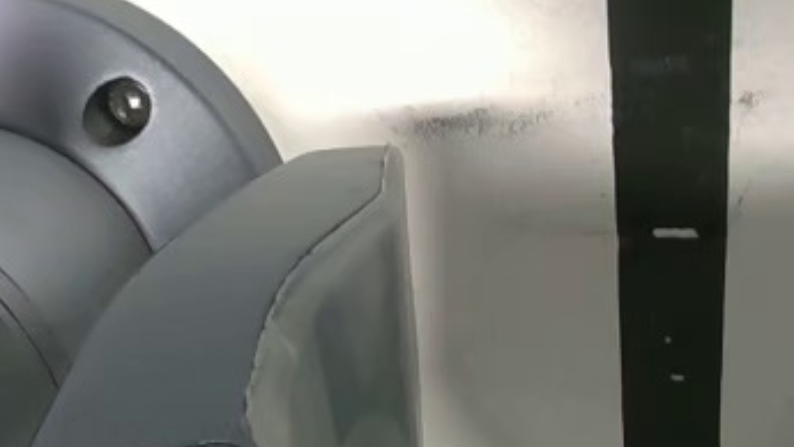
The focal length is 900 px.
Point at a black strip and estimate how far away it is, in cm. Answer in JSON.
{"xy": [668, 120], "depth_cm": 15.9}
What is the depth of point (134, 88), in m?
0.168
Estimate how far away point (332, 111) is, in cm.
17.4
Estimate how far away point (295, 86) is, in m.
0.173
